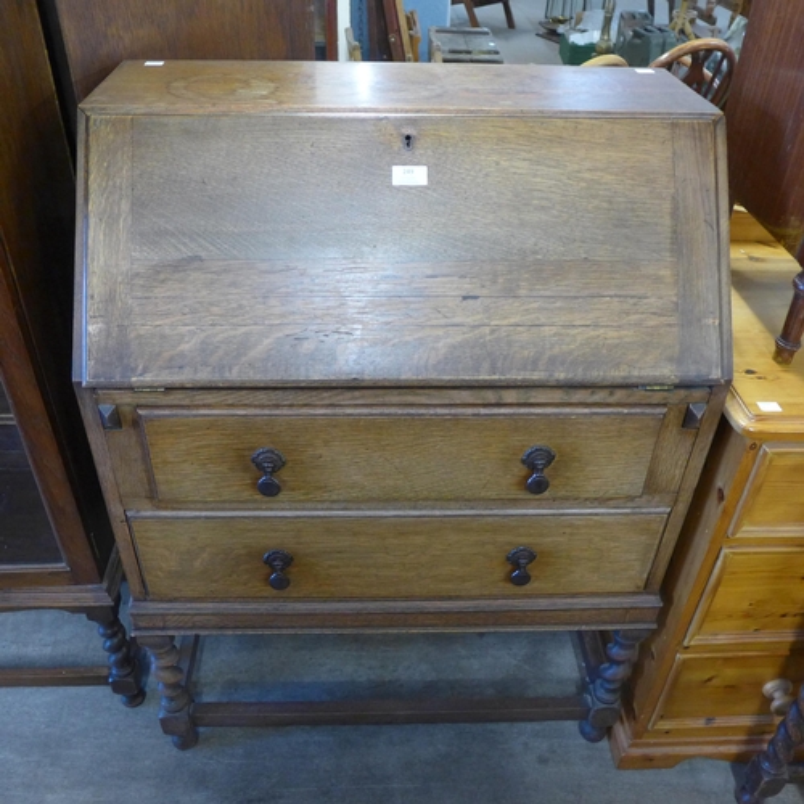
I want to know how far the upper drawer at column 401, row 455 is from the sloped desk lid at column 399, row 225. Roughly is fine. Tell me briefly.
They're about 28cm apart.
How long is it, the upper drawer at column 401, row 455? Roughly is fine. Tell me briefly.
Maybe 62cm.
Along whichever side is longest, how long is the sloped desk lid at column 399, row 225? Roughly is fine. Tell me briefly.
Around 76cm long.
